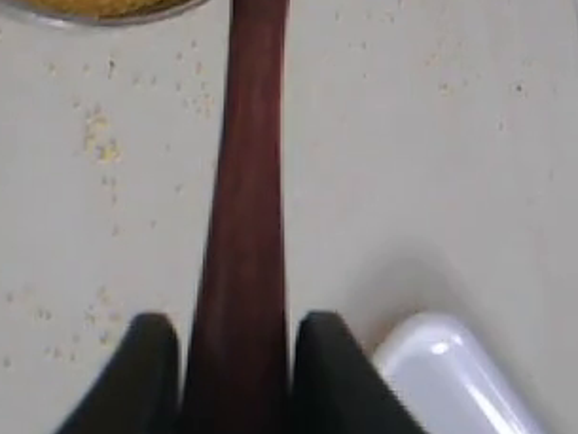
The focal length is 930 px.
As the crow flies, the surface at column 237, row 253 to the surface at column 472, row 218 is 33 centimeters.
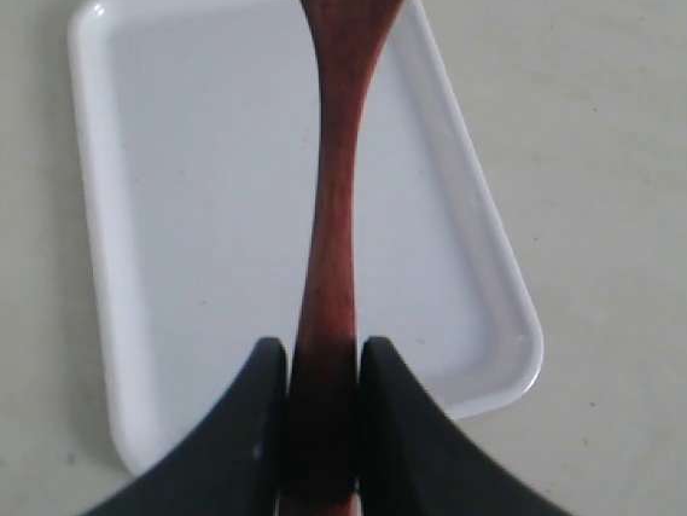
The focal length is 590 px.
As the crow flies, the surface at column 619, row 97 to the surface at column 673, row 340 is 14 centimeters.
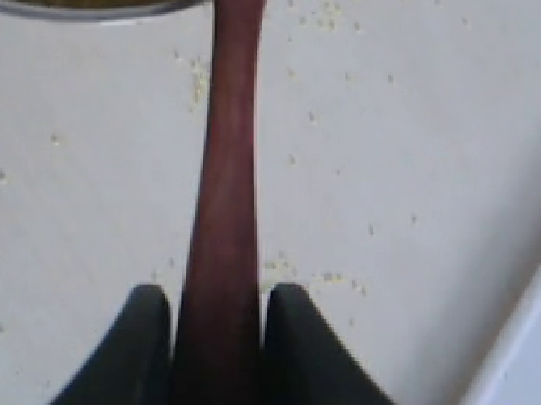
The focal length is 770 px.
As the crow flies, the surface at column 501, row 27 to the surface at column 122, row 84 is 14 centimeters.
